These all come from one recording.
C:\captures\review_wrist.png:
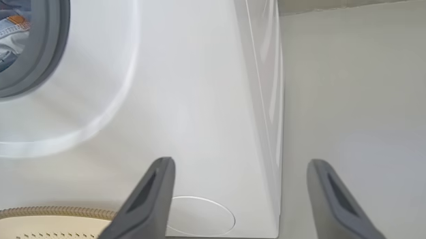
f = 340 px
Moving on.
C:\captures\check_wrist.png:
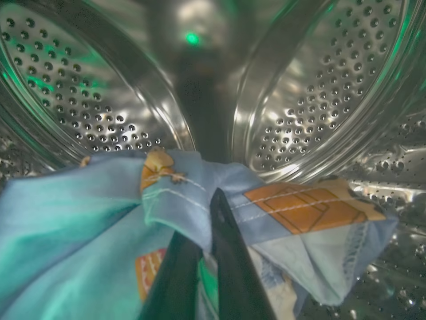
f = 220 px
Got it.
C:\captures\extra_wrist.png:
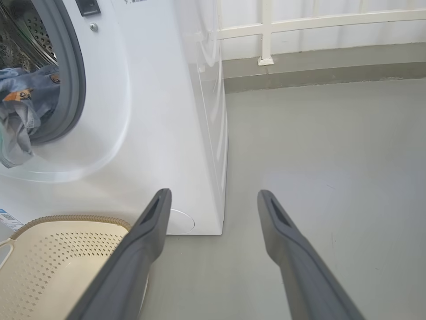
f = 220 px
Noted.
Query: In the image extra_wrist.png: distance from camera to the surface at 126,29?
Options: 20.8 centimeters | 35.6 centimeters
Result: 20.8 centimeters
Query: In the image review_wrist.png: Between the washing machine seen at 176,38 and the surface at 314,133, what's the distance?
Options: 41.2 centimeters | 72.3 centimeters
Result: 41.2 centimeters
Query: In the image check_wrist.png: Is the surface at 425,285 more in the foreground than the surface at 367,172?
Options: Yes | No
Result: Yes
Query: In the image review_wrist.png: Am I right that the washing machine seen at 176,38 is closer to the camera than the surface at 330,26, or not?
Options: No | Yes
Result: Yes
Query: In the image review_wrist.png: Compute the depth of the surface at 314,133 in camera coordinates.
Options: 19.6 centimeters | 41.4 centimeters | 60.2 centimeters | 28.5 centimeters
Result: 60.2 centimeters
